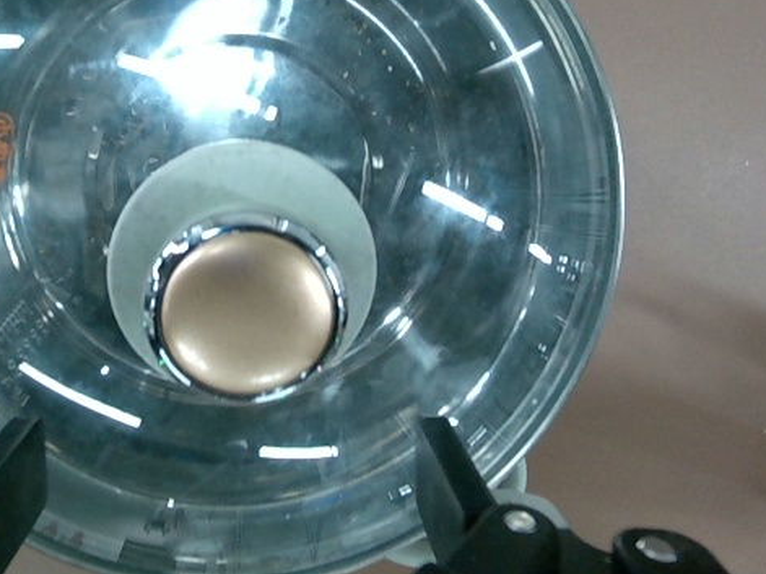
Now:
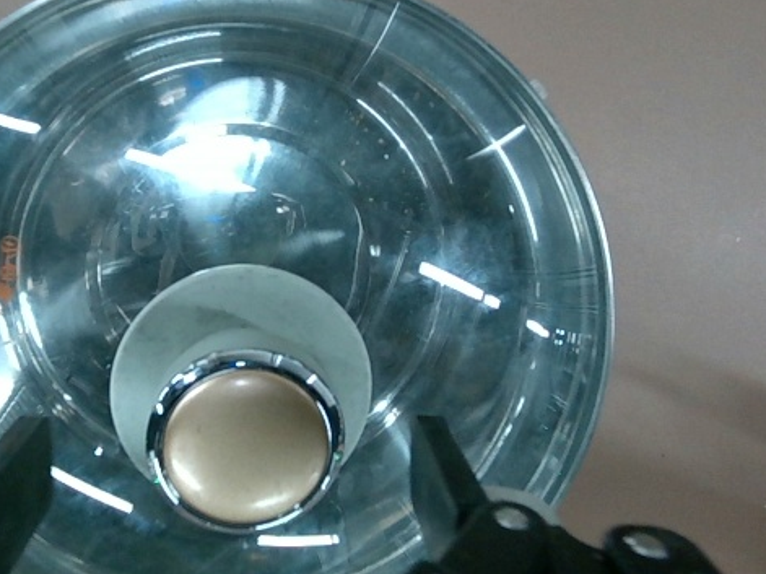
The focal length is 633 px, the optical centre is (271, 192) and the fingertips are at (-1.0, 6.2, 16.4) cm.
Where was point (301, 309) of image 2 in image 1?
[304, 186]
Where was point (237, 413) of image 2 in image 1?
[238, 278]
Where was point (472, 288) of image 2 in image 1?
[476, 209]
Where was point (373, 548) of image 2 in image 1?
[371, 460]
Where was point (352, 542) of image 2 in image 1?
[350, 455]
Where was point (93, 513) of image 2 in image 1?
[100, 429]
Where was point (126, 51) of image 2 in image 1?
out of view
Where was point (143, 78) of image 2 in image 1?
out of view
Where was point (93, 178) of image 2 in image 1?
[87, 85]
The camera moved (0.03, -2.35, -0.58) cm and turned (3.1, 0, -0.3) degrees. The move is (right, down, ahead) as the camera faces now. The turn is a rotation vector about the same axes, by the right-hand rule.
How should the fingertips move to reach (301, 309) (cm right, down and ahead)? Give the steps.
Match in image 1: (304, 186)
Lens distortion: small
Without the rotation = (304, 186) rotated by (-3.1, 0, 0.3) degrees = (304, 220)
Shift in y = 220 - 309 = -89 px
Pixels from centre = 220 - 192 = 28 px
Depth = (focal length × move down - pixels from centre × move ahead) / shift = (633 × (-2.35) - 28 × (-0.58)) / (-89) = (-1487.55 - (-16.24)) / (-89) = -1471.31 / (-89) = 16.5 cm
Right of the camera = (x - centre x) × depth / focal length = (301 - 271) × 16.5 / 633 = 0.8 cm
Down from the camera = (y - centre y) × depth / focal length = (309 - 192) × 16.5 / 633 = 3.0 cm
From the fingertips = (right, down, depth) - fingertips = (0.8, 3.0, 16.5) - (-1.0, 6.2, 16.4) = (1.8, -3.2, 0.1) cm
Would the fingertips close on that exact spot? no
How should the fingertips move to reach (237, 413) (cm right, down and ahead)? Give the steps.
Match in image 1: (238, 278)
Lens distortion: small
Without the rotation = (238, 278) rotated by (-3.1, 0, 0.3) degrees = (237, 313)
Shift in y = 313 - 413 = -100 px
Pixels from centre = 313 - 192 = 121 px
Depth = (focal length × move down - pixels from centre × move ahead) / shift = (633 × (-2.35) - 121 × (-0.58)) / (-100) = (-1487.55 - (-70.18)) / (-100) = -1417.37 / (-100) = 14.2 cm
Right of the camera = (x - centre x) × depth / focal length = (237 - 271) × 14.2 / 633 = -0.8 cm
Down from the camera = (y - centre y) × depth / focal length = (413 - 192) × 14.2 / 633 = 5.0 cm
From the fingertips = (right, down, depth) - fingertips = (-0.8, 5.0, 14.2) - (-1.0, 6.2, 16.4) = (0.2, -1.2, -2.2) cm
Would the fingertips close on that exact spot? maybe
